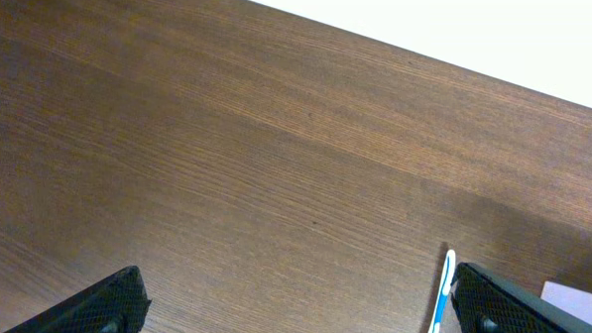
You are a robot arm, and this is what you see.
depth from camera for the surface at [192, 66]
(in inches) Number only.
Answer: 15.9
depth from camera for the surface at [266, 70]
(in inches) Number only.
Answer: 15.7
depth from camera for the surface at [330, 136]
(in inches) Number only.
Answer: 15.2
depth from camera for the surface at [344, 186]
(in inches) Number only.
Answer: 14.8
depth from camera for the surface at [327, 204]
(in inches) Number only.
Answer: 14.7
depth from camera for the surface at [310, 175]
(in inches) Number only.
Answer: 14.9
